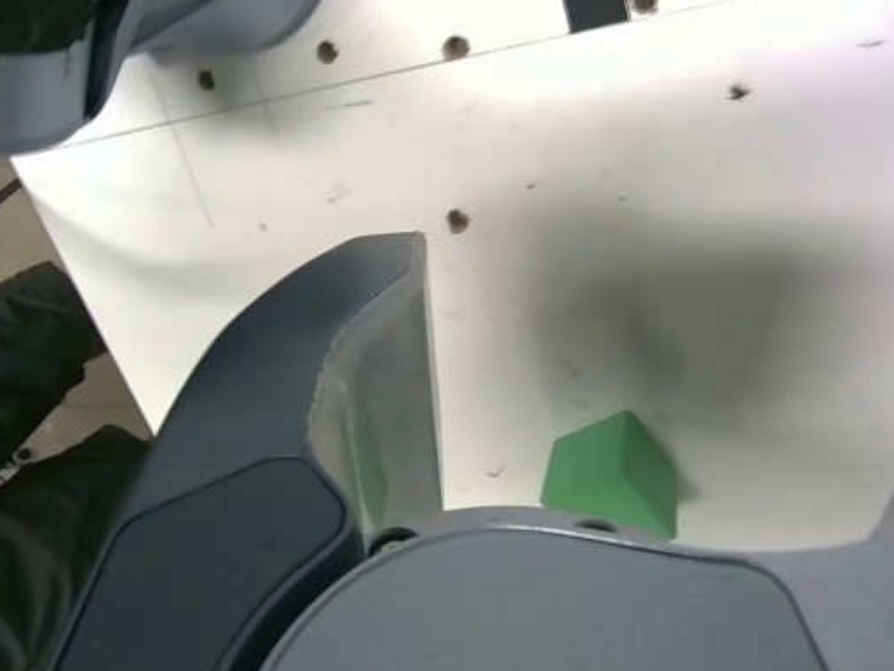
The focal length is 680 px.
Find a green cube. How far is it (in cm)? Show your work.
Pixel: (610, 471)
Opposite edges: (551, 450), (679, 483)
Span in pixels = √((679 − 551)² + (483 − 450)²) = 132 px
Real span ≈ 5.6 cm
Distance = focal length × real span ÷ span in pixels = 680 × 5.6 ÷ 132 = 28.8 cm
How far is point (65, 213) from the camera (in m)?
0.346
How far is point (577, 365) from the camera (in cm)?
29.3
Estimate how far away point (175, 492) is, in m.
0.074
